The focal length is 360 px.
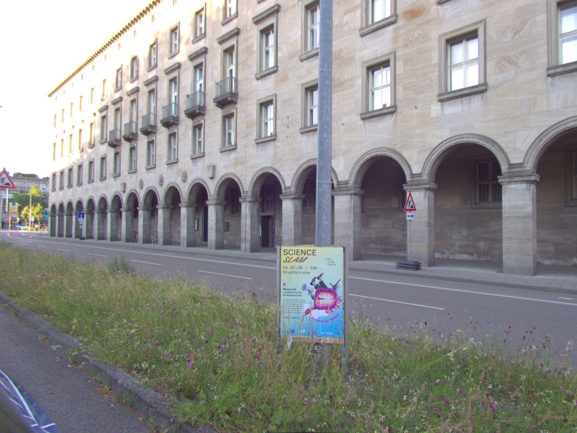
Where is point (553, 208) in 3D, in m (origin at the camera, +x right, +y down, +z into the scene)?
(10.66, -0.32, 14.05)

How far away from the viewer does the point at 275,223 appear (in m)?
25.3

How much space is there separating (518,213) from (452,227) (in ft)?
16.0

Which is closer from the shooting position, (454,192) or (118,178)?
(454,192)

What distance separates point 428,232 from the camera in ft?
46.3

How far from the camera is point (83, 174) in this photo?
142 feet

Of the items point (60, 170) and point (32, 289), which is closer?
point (32, 289)

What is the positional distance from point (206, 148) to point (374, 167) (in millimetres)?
12040

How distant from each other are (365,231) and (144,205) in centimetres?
2089

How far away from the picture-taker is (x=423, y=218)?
46.7 ft

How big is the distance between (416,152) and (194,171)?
16.9 m

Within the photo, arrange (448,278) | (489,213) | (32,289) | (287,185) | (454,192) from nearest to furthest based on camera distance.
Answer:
1. (32,289)
2. (448,278)
3. (489,213)
4. (454,192)
5. (287,185)

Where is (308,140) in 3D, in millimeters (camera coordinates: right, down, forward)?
(1049, -3823, 18653)

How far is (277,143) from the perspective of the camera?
20.3m

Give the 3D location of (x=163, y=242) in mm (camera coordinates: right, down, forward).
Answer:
(-10015, 2045, 29518)

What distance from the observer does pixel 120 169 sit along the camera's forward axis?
3556 cm

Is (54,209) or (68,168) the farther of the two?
(54,209)

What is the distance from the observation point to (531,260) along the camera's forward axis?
38.2ft

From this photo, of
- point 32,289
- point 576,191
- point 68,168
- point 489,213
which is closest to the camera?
point 32,289

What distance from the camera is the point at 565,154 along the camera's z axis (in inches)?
542

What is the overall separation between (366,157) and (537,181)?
21.9 ft

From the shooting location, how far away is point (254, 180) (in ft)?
70.9

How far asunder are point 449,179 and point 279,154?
29.6 ft
